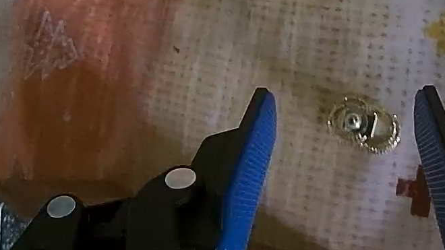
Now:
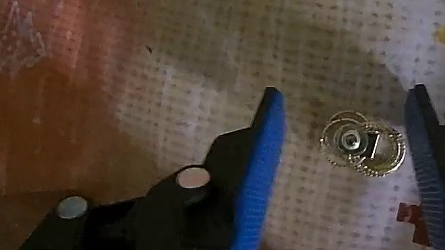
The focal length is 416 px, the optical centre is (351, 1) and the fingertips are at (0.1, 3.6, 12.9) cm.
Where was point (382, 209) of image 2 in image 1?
[383, 184]
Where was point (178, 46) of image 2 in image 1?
[203, 45]
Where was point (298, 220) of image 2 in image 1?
[308, 196]
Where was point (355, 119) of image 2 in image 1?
[357, 104]
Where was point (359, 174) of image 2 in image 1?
[361, 153]
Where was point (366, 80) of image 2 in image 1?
[366, 70]
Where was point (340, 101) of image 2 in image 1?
[345, 89]
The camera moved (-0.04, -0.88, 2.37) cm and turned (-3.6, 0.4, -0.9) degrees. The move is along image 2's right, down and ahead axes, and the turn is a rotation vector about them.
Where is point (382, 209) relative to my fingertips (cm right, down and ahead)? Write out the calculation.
In image 1: (383, 184)
Lens distortion: too large to triangulate
Depth ≈ 11.9 cm
Right of the camera ≈ 1.0 cm
Down from the camera ≈ 6.6 cm
From the fingertips = (right, down, depth) − fingertips = (1.0, 6.6, 11.9) − (0.1, 3.6, 12.9) = (0.9, 3.0, -1.0) cm
Between the fingers? no
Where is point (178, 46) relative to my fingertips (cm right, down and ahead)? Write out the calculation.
In image 1: (203, 45)
Lens distortion: large, but it has little effect on this depth
Without the rotation = (203, 45) rotated by (3.6, -0.4, 0.9) degrees = (200, 16)
Parallax in y = 16 − 46 = -30 px
Pixels from centre = 16 − 1 = 15 px
Depth = (focal length × move down − pixels from centre × move ahead) / parallax = (416 × (-0.88) − 15 × 2.37) / (-30) = (-366.08 − 35.55) / (-30) = -401.63 / (-30) = 13.4 cm
Right of the camera ≈ -6.0 cm
Down from the camera ≈ 1.5 cm
From the fingertips = (right, down, depth) − fingertips = (-6.0, 1.5, 13.4) − (0.1, 3.6, 12.9) = (-6.1, -2.1, 0.5) cm
Between the fingers? no
